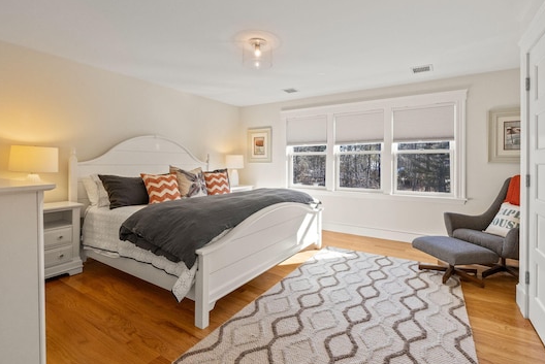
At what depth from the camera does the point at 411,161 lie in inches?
154

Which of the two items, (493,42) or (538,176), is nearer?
(538,176)

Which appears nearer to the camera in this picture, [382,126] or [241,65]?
[241,65]

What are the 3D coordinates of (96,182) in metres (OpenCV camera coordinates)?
(-2.03, -0.01, 3.35)

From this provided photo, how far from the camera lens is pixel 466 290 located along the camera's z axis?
2.47m

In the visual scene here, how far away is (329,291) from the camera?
2.54 meters

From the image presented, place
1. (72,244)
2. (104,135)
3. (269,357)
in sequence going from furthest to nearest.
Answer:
(104,135) > (72,244) > (269,357)

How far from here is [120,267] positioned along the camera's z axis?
2784mm

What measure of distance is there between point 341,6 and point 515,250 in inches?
103

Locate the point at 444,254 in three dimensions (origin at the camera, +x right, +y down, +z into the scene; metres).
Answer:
(1.64, 0.68, 2.53)

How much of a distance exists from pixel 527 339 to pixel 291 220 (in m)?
2.10

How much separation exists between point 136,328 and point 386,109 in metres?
3.92

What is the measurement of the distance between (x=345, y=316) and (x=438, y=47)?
8.93 ft

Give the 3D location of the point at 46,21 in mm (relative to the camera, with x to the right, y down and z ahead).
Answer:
(-1897, -1370, 2396)

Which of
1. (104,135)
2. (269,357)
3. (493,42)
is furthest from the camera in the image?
(104,135)

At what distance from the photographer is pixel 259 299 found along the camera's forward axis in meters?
2.43

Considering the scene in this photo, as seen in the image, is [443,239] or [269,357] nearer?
[269,357]

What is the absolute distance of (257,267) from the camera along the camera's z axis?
2.59 metres

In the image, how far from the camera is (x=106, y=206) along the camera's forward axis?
3242mm

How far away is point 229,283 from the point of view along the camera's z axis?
229 cm

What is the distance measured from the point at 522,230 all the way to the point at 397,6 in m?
1.98

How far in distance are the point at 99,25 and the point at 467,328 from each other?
149 inches

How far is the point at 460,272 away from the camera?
263 centimetres
